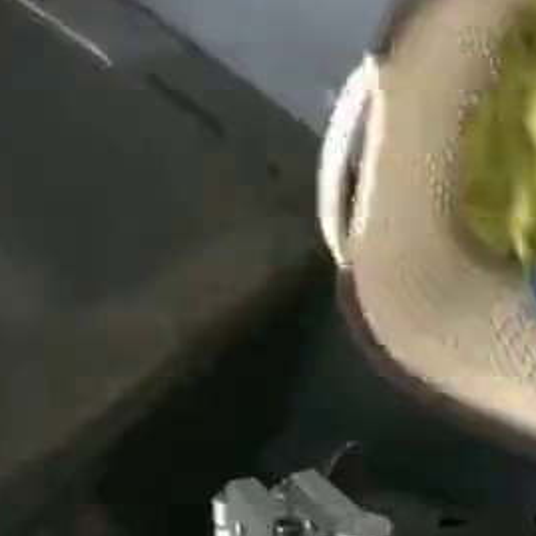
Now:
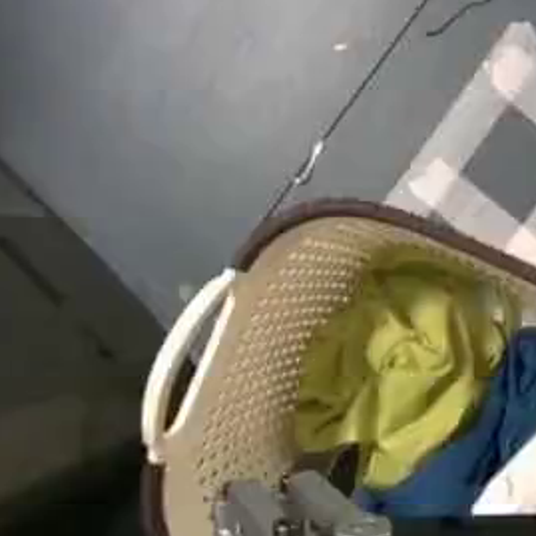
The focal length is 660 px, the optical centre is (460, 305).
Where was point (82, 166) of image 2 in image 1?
out of view
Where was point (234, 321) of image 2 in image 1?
[385, 116]
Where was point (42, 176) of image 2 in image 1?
[171, 3]
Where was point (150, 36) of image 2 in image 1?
out of view
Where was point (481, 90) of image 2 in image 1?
out of view
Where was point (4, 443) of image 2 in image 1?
[214, 267]
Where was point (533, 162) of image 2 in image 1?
out of view
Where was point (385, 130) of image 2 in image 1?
out of view
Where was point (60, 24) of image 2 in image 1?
out of view
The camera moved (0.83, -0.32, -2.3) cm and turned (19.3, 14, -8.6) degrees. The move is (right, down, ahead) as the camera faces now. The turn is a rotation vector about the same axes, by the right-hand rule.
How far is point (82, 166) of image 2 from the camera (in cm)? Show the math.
Same point in image 1: out of view, so can't triangulate
Depth by eye ≈ 67.0 cm
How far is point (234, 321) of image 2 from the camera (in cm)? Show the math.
Same point in image 1: (385, 116)
Lens distortion: small
Corrected for the turn = (385, 116) rotated by (-19.3, -14, 8.6) degrees = (233, 318)
Shift in y = 318 − 321 = -3 px, too small to triangulate
Depth by eye ≈ 44.5 cm
